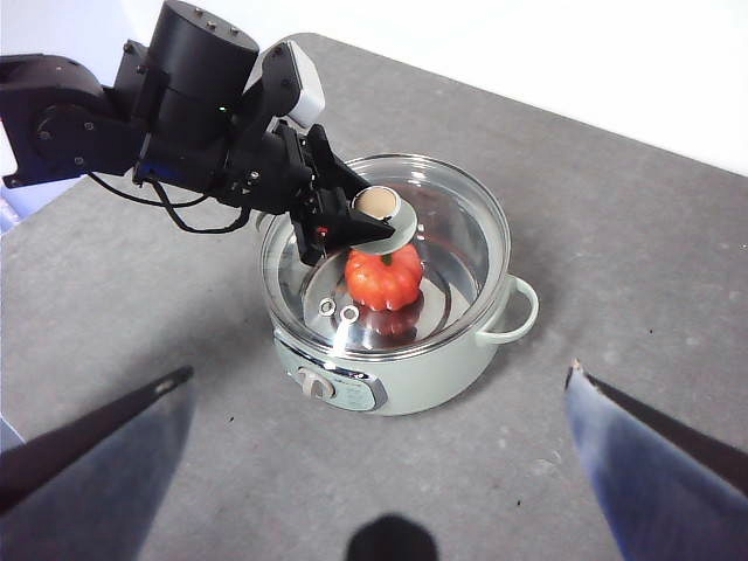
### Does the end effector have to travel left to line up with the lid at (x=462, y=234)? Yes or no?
No.

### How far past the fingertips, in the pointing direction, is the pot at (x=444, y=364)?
28.6 centimetres.

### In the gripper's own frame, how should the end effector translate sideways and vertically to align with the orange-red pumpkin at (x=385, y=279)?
Right 0.3 centimetres, then down 11.6 centimetres.

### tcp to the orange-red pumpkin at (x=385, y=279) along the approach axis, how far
36.7 centimetres.

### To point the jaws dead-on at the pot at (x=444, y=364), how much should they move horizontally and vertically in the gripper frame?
Right 5.4 centimetres, then down 16.4 centimetres.

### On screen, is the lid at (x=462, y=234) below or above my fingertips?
Above.

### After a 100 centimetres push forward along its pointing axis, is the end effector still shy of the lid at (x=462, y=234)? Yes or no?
No.

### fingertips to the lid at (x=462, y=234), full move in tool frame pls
Right 8.6 centimetres, then down 8.8 centimetres, then forward 42.9 centimetres.

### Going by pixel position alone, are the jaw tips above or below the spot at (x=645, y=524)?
Above.

